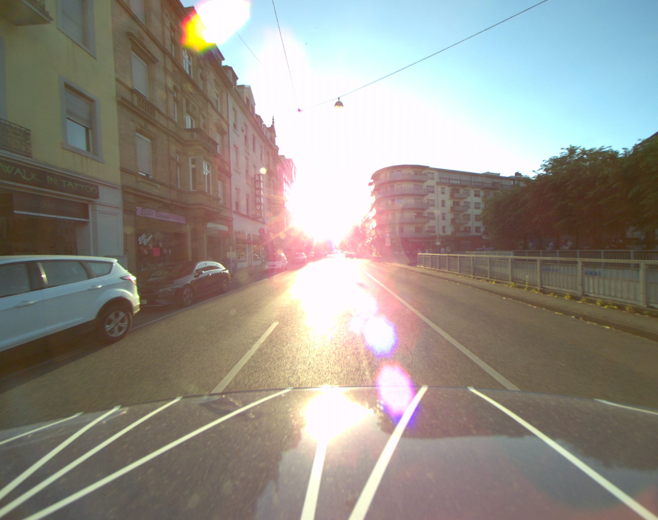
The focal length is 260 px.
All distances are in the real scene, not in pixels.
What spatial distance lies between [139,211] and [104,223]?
1888mm

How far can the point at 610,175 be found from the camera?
15.0m

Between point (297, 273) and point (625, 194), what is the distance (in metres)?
21.3

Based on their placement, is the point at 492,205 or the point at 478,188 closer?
the point at 492,205

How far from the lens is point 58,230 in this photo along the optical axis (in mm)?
11054

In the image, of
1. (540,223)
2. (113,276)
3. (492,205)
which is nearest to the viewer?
(113,276)

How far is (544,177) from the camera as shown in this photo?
2075 cm

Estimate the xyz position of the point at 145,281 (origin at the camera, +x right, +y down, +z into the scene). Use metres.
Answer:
(-5.98, 0.70, 8.78)

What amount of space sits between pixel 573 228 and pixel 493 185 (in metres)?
48.7

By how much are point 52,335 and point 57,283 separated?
80.6 inches

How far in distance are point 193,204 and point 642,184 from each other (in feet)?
85.5

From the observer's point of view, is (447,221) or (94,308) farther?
(447,221)

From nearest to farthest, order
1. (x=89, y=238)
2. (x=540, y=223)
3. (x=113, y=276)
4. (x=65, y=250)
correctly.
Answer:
(x=113, y=276) < (x=89, y=238) < (x=65, y=250) < (x=540, y=223)

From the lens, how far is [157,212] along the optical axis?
13.5 meters

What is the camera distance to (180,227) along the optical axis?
1545 centimetres

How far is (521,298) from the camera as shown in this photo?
25.5ft

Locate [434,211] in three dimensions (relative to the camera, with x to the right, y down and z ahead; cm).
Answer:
(2222, -1021, 5410)

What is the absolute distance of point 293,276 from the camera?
61.6 feet

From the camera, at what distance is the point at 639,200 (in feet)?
47.8

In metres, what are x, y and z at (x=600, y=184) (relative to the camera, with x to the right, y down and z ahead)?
(17.88, -4.96, 16.50)

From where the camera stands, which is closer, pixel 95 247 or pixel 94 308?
pixel 94 308

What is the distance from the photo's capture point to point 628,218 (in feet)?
49.6

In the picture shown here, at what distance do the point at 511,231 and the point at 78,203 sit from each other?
28.7 meters
